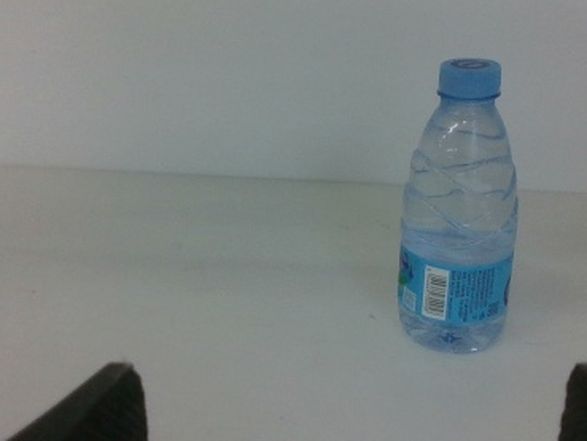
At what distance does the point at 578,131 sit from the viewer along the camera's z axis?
604 mm

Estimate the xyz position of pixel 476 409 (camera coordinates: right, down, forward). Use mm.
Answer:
(94, 98, 370)

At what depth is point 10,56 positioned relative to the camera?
64.0cm

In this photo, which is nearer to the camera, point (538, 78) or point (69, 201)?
point (538, 78)

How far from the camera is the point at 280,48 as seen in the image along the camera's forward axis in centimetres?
60.5

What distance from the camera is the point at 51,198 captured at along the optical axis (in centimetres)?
63.6

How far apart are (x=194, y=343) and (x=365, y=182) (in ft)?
0.914

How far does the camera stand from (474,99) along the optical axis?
363 mm

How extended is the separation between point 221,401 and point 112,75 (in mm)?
361

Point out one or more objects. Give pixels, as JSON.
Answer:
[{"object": "water bottle", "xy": [462, 210]}]

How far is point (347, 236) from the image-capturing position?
56.0cm

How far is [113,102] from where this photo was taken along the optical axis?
64.8 cm

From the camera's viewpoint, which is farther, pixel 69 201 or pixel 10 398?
pixel 69 201

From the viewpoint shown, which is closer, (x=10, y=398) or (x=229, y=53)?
(x=10, y=398)

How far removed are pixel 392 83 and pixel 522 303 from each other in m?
0.231

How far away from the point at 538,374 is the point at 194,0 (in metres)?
0.397

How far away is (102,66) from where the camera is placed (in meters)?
0.632

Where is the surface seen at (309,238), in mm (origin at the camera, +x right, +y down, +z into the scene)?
(12, 14, 558)
